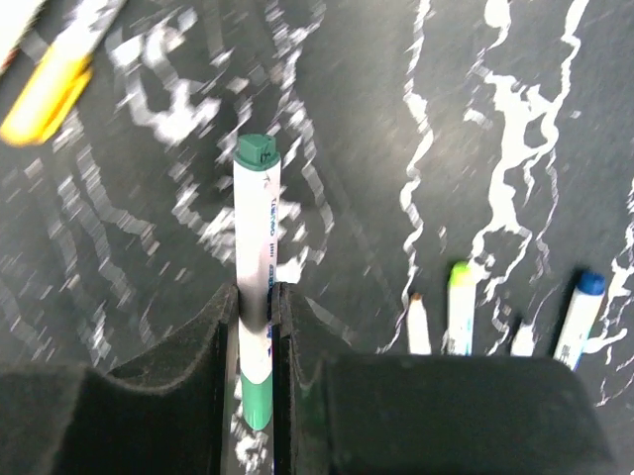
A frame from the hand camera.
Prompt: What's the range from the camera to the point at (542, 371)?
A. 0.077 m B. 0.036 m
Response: B.

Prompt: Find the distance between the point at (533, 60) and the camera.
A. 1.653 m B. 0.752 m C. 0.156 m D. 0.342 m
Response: C.

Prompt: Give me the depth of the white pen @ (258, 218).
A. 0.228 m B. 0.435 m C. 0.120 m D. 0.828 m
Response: C.

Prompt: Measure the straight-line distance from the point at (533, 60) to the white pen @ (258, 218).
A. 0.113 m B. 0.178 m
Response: A.

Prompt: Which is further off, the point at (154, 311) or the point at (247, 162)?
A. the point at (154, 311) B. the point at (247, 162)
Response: A.

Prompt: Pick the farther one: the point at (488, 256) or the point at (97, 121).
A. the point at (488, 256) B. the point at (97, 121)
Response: A.

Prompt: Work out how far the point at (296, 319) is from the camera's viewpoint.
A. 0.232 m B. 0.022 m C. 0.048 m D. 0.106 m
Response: D.

